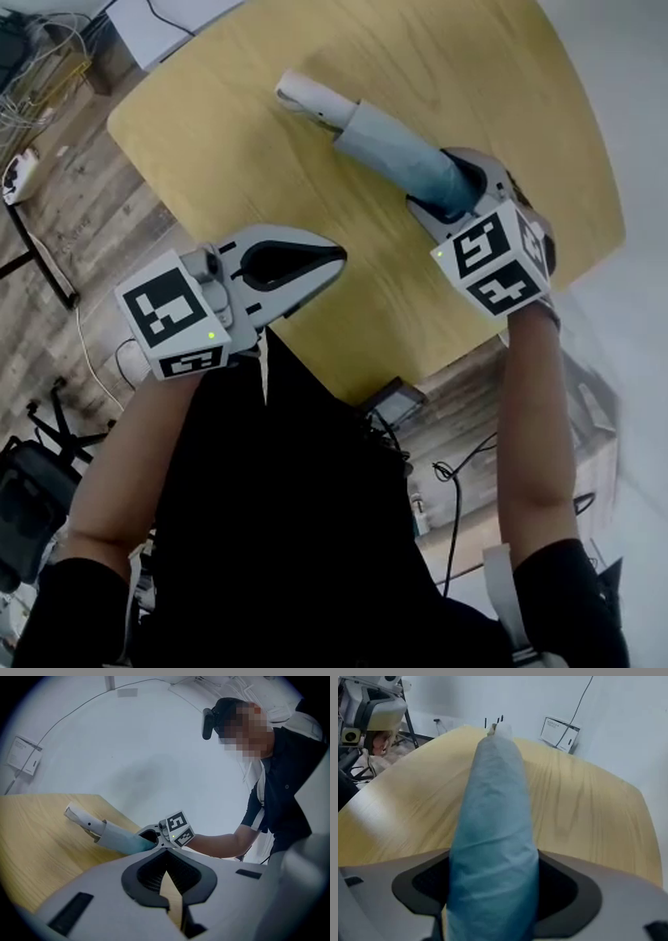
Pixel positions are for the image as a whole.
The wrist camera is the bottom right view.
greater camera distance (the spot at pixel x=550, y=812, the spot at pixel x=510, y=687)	spot at pixel x=510, y=687
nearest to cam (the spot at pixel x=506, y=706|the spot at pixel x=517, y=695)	spot at pixel x=517, y=695
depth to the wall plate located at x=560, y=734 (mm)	765
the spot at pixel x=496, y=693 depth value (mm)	778
